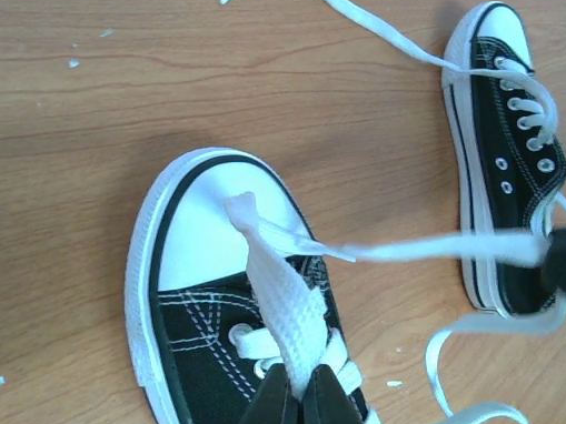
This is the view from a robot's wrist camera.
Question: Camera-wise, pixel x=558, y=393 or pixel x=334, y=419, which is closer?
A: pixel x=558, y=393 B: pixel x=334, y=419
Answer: B: pixel x=334, y=419

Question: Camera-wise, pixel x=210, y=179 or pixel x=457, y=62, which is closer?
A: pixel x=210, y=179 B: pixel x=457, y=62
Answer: A: pixel x=210, y=179

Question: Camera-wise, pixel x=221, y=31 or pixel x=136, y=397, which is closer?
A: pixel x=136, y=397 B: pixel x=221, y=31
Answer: A: pixel x=136, y=397

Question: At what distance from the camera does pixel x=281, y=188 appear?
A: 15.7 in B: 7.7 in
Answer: B: 7.7 in

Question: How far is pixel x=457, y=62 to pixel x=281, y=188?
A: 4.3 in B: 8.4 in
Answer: B: 8.4 in

